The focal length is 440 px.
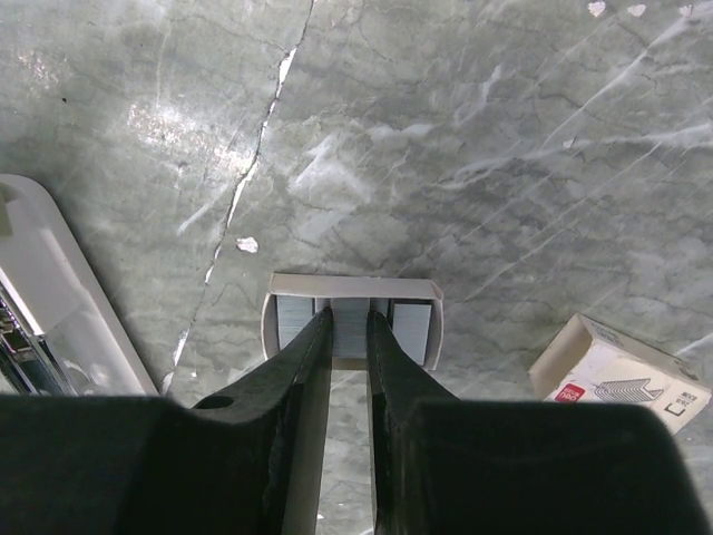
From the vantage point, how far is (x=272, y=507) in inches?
2.59

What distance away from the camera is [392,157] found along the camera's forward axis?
0.13 meters

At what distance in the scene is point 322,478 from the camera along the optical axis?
197 mm

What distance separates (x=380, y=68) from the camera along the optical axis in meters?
0.12

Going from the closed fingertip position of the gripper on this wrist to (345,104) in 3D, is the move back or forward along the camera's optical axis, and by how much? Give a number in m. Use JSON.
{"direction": "back", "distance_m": 0.023}

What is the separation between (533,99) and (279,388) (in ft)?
0.35

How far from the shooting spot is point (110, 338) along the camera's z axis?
152 millimetres

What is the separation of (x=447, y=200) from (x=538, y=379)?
78 millimetres

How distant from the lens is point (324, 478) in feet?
0.65

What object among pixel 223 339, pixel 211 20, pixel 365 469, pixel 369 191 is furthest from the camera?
pixel 365 469

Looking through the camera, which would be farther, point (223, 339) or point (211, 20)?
point (223, 339)

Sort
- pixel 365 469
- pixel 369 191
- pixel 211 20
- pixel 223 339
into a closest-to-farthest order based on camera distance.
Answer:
pixel 211 20 < pixel 369 191 < pixel 223 339 < pixel 365 469

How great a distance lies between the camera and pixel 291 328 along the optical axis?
0.15m

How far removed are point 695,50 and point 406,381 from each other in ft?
0.40

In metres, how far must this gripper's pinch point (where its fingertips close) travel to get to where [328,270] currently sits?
0.02

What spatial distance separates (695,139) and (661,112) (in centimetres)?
1.5

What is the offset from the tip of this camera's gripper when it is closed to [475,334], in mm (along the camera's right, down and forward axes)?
(46, 7, 13)

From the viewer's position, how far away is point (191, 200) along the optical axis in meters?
0.14

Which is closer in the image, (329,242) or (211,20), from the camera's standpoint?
(211,20)

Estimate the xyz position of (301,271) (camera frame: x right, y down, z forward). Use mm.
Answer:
(-21, 2, 150)

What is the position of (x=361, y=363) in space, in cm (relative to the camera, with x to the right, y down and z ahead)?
(-0.1, 3.5, 15.7)

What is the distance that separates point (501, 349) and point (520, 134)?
79mm

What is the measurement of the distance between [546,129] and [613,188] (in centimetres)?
3.1

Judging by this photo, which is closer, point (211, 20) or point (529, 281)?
point (211, 20)

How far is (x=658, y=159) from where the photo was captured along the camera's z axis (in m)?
0.13

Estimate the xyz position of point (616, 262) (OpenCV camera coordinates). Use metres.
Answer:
(0.087, -0.001, 0.150)

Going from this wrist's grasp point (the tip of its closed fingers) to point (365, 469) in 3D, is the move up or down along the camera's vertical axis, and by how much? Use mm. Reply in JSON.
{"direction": "down", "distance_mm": 73}
